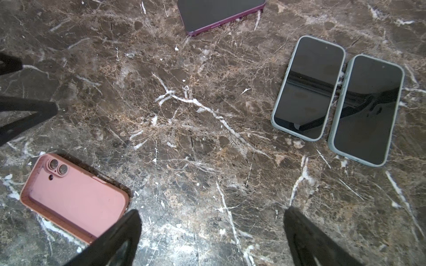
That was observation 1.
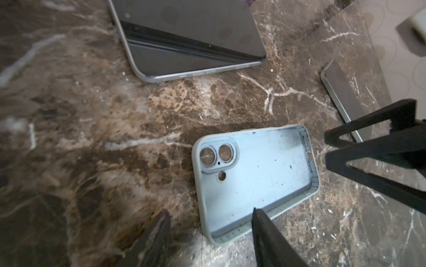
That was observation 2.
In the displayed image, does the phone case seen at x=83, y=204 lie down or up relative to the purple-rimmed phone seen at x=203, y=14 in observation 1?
down

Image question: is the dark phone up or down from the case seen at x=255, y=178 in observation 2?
up

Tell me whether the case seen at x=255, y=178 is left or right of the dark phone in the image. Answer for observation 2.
right

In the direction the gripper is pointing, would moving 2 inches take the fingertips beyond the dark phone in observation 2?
no

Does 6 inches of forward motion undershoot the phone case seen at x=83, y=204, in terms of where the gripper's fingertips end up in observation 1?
no

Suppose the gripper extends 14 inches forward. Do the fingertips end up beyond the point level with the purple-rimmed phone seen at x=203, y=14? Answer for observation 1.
yes

